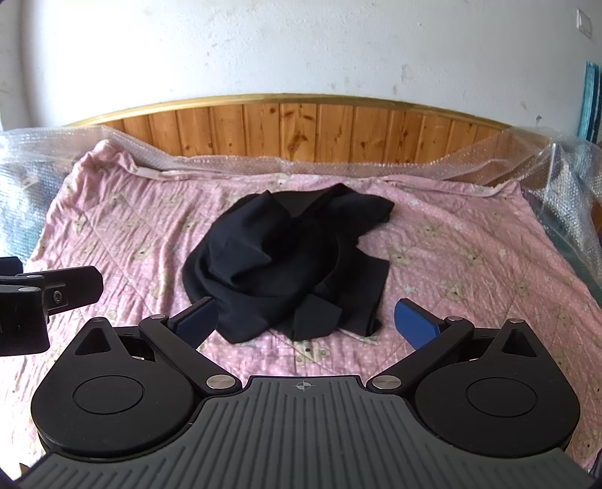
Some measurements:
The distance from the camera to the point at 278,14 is 48.0 centimetres.
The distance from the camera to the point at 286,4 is 46.5 centimetres.
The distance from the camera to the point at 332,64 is 55.8 centimetres.
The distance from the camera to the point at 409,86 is 58.2 centimetres.
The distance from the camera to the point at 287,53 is 54.2 centimetres.
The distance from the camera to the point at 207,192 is 70.3 centimetres.
